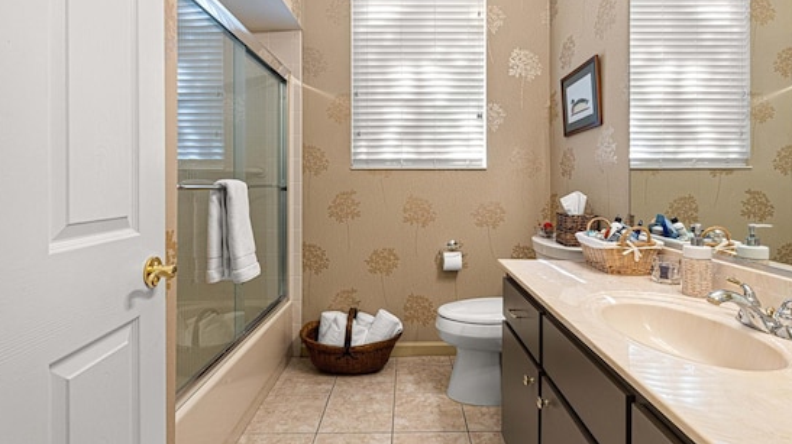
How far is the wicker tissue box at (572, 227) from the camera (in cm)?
218.4
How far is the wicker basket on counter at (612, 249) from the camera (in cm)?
163.2
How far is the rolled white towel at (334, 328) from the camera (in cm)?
263.9
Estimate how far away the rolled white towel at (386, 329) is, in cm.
260.8
